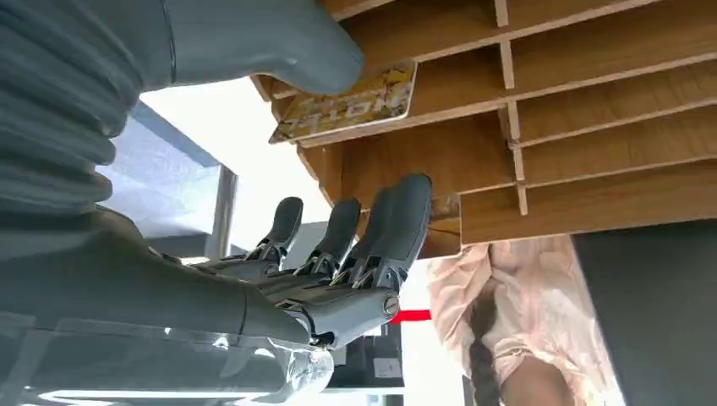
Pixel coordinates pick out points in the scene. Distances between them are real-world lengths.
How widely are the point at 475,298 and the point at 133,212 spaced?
2408 mm

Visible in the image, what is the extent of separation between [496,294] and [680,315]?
0.64 meters

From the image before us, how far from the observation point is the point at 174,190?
2.17 m

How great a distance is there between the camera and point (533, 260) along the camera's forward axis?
2.569 ft

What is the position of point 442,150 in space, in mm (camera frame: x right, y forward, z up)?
(49, 215, 33)

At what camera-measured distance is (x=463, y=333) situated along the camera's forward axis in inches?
30.70

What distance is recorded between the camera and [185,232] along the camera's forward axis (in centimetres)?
279.3

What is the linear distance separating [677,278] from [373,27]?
182 millimetres

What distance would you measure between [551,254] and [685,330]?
2.209 ft

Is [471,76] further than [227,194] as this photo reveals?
No

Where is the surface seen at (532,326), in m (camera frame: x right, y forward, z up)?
(0.335, 0.703, -0.235)

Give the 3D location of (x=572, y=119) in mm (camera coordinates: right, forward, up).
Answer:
(95, 161, 38)

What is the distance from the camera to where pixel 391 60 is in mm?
150

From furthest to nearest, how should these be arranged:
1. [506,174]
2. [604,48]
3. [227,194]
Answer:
[227,194]
[506,174]
[604,48]

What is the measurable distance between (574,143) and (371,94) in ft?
0.37

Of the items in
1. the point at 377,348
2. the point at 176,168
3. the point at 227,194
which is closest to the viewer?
the point at 377,348

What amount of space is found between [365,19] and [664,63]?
119 millimetres

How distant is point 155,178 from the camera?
2.02 meters

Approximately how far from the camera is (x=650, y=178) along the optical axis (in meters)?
0.19

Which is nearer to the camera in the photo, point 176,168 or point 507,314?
point 507,314

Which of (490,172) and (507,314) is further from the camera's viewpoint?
(507,314)

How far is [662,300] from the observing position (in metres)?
0.17

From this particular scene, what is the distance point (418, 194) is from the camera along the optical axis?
0.535ft
